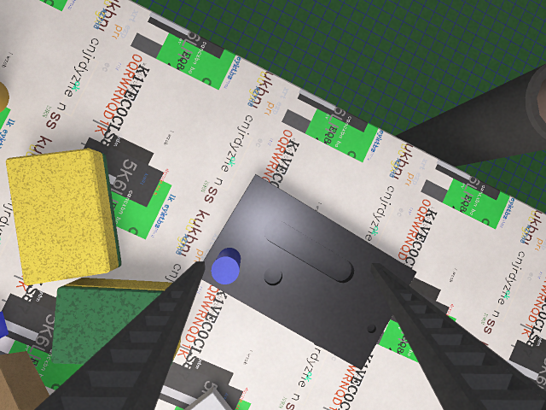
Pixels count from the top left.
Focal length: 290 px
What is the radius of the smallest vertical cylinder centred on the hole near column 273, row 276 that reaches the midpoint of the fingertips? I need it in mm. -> about 36 mm
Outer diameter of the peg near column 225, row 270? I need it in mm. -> about 22 mm
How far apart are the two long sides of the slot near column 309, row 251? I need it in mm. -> about 23 mm
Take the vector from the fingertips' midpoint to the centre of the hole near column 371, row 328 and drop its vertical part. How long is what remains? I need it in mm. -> about 135 mm
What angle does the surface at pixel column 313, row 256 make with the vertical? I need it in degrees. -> about 90 degrees
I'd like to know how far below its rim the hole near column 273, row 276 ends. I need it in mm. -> about 8 mm
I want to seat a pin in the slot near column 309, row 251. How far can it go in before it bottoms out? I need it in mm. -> about 8 mm
